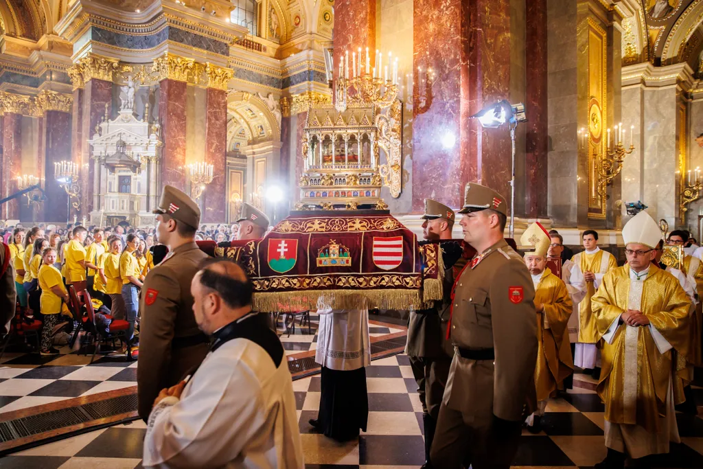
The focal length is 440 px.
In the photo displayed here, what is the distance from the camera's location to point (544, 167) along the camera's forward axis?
364 inches

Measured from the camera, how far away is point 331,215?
10.4 ft

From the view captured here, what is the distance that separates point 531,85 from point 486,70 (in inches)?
76.9

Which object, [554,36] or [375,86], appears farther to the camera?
[554,36]

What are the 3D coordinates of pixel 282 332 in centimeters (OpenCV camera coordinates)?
(-126, 179, 809)

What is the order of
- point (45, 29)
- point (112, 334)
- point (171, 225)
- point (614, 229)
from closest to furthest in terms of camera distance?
point (171, 225) < point (112, 334) < point (614, 229) < point (45, 29)

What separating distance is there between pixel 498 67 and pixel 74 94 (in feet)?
58.0

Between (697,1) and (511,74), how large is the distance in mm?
10945

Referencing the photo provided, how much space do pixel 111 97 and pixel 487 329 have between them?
18961mm

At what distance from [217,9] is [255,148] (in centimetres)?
770

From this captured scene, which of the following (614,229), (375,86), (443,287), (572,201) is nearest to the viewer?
(443,287)

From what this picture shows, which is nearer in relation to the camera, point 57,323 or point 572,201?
point 57,323

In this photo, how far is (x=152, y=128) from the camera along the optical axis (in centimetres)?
1666

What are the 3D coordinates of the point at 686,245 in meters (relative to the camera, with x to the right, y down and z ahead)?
(6.34, 0.21, 8.38)

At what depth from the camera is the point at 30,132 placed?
22.7 m

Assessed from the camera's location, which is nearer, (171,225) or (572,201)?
(171,225)

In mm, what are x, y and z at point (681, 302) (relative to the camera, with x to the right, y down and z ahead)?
(2516, 518, 3377)

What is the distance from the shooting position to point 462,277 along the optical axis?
2635 mm

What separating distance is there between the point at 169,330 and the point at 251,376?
103cm

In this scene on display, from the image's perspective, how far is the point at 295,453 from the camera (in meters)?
1.72

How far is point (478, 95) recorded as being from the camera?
24.7 ft

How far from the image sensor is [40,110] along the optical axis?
2242cm

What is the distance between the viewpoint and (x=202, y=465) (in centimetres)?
158
